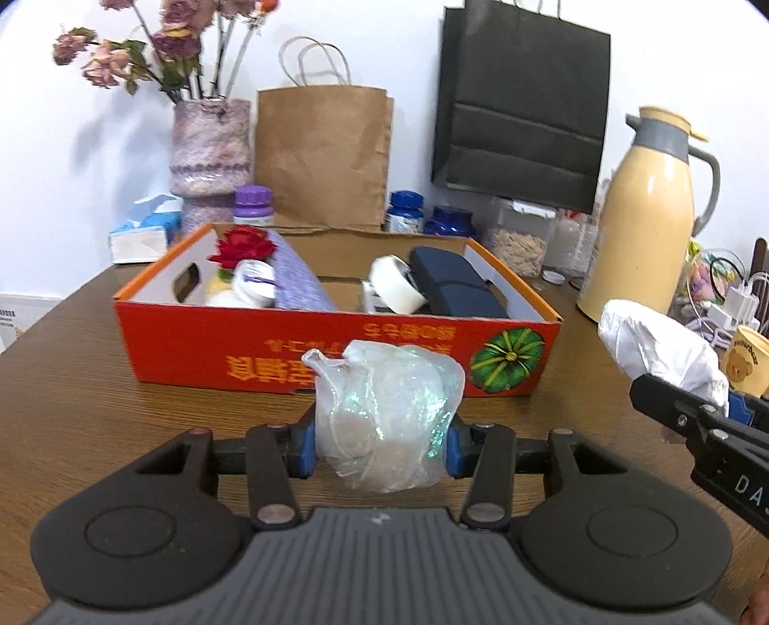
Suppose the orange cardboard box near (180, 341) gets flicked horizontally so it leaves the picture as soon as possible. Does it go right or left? Left
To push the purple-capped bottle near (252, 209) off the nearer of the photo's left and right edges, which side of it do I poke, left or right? Right
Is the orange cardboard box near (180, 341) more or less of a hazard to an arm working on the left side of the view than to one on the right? More
